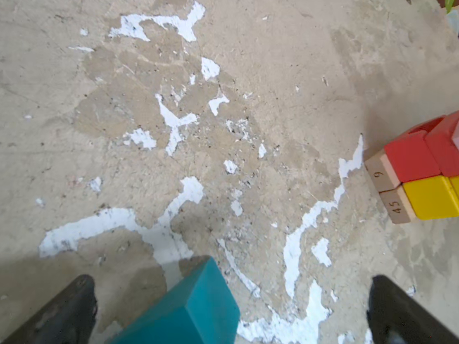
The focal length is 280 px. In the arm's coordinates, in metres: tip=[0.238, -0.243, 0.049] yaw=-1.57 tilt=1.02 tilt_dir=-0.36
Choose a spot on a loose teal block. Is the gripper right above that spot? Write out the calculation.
Loose teal block: at (176, 328)
Spot straight below the gripper: (206, 294)
Gap right in the picture ≈ -0.013 m
Gap up in the picture ≈ -0.009 m
Picture right, in the arm's axes = (cos(yaw), sin(yaw)) = (cos(-1.57), sin(-1.57)) = (0.001, -1.000)
Picture up, in the arm's axes = (-sin(yaw), cos(yaw)) = (1.000, 0.001)
Move = gap right * picture right + gap up * picture up = -0.013 * (0.001, -1.000) + (-0.009) * (1.000, 0.001) = (-0.009, 0.013) m
Target = tip + move = (0.238, -0.243) + (-0.009, 0.013) = (0.229, -0.230) m
Distance to move = sqrt((-0.009)^2 + 0.013^2) = 0.016 m
Lined up (within 0.02 m)? 0.016 < 0.02, so yes
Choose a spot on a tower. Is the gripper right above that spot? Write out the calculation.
Tower: at (455, 169)
Spot straight below the gripper: (206, 294)
Gap right in the picture ≈ 0.166 m
Gap up in the picture ≈ 0.066 m
Picture right, in the arm's axes = (cos(yaw), sin(yaw)) = (cos(-1.57), sin(-1.57)) = (0.001, -1.000)
Picture up, in the arm's axes = (-sin(yaw), cos(yaw)) = (1.000, 0.001)
Move = gap right * picture right + gap up * picture up = 0.166 * (0.001, -1.000) + 0.066 * (1.000, 0.001) = (0.066, -0.166) m
Target = tip + move = (0.238, -0.243) + (0.066, -0.166) = (0.304, -0.409) m
Distance to move = sqrt(0.066^2 + (-0.166)^2) = 0.179 m
Lined up (within 0.02 m)? 0.179 >= 0.02, so no
